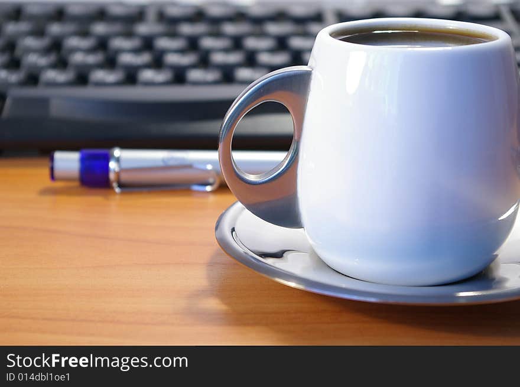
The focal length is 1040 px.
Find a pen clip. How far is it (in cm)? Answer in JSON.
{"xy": [165, 178], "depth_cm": 37.8}
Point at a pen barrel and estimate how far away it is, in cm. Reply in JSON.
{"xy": [153, 167], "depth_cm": 37.7}
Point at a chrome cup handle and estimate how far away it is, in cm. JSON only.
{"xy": [281, 178], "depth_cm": 30.3}
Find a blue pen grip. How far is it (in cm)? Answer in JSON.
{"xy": [94, 168], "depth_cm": 37.7}
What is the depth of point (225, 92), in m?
0.40
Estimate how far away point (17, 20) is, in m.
0.45
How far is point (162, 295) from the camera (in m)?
0.30
